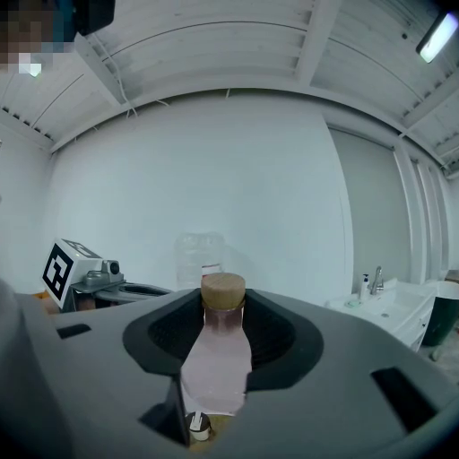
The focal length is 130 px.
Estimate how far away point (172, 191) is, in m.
0.95
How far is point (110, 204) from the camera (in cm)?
98.0
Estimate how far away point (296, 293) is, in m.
0.82
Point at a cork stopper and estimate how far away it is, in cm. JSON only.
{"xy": [224, 291], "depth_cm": 9.0}
